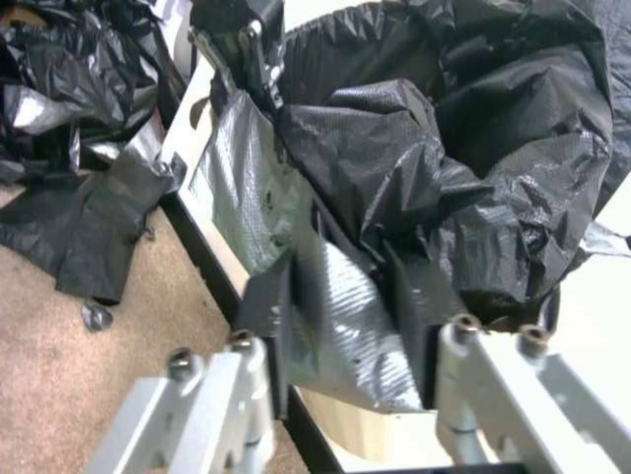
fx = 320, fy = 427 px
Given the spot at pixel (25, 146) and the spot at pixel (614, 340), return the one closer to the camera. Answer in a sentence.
The spot at pixel (614, 340) is in front.
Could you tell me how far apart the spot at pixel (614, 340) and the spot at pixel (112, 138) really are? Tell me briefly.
Around 83.9 centimeters, point to point.
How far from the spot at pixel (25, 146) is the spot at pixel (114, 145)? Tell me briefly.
Approximately 13.0 centimeters.
